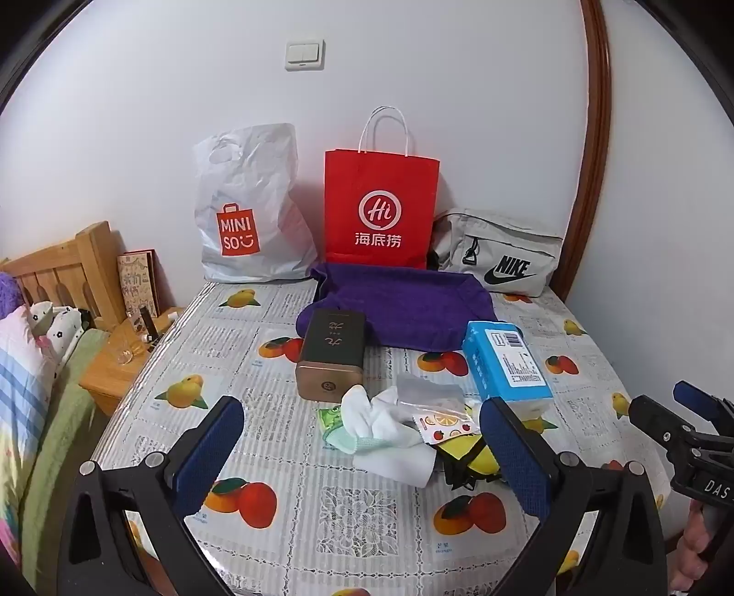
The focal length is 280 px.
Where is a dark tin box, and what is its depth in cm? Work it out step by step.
Location: (333, 353)
Edge pixels: (300, 353), (363, 358)
Apparent size = sqrt((363 - 300)^2 + (358 - 353)^2) = 63 px
Actual size ≈ 7.5 cm
Depth = focal length * actual size / apparent size = 280 * 7.5 / 63 = 33.3 cm
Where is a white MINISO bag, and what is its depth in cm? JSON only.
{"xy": [250, 206], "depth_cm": 44.3}
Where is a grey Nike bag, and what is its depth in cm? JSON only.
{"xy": [500, 256], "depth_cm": 56.8}
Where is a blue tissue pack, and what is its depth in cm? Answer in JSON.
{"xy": [507, 361], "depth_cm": 34.6}
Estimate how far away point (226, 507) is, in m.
0.218
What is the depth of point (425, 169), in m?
0.486
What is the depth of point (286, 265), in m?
0.548
